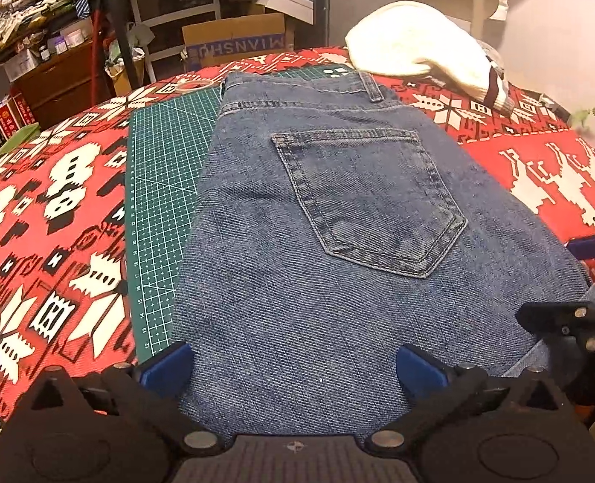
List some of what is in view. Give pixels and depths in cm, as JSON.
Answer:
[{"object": "white garment", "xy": [419, 57], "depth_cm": 37.0}, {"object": "jeans", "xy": [338, 275], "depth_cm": 17.0}, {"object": "green cutting mat", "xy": [163, 198], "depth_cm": 23.4}]

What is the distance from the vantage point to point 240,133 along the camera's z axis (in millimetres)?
217

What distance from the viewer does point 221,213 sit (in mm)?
178

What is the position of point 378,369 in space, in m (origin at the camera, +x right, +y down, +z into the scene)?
(0.039, 0.060, 0.139)

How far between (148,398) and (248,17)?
154.5 cm

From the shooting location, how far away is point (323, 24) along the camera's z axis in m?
1.297

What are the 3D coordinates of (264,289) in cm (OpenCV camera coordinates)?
(-1.7, 2.5, 16.1)

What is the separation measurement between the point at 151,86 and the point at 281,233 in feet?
1.253

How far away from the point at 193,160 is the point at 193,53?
137.4cm

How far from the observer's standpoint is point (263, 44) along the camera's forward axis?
129.4 cm

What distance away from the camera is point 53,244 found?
21.2cm

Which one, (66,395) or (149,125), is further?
(149,125)

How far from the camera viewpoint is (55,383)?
0.065m

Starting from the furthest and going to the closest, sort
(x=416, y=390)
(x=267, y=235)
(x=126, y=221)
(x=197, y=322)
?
1. (x=126, y=221)
2. (x=267, y=235)
3. (x=197, y=322)
4. (x=416, y=390)

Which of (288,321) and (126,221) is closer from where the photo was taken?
(288,321)

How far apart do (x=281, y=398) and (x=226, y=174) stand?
0.135 meters

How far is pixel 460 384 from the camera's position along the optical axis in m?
0.075

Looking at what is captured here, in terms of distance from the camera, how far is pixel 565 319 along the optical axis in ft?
0.386
